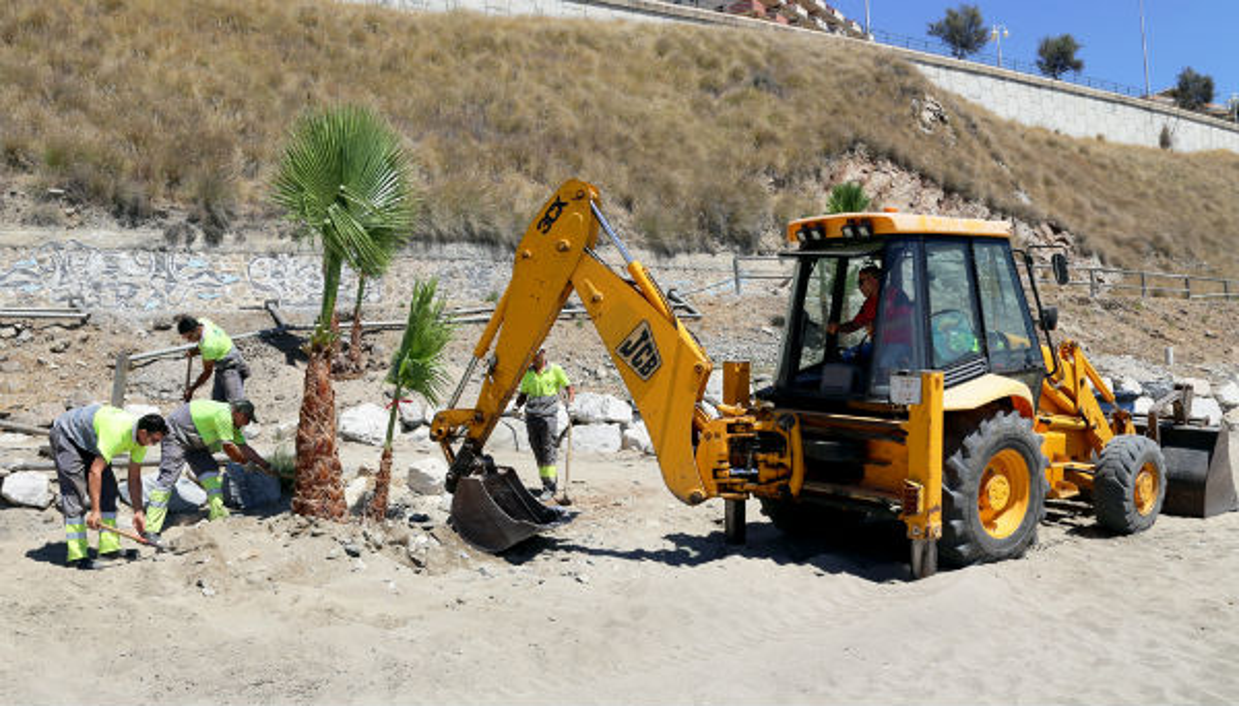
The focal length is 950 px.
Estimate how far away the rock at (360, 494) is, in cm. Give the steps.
Edge pixels: (365, 475), (350, 513)
Actual size ≈ 37.5 cm
Apparent size = √((365 − 350)² + (513 − 475)²) = 41 px
Distance from the camera = focal length × actual size ÷ apparent size = 950 × 37.5 ÷ 41 = 868.9 cm
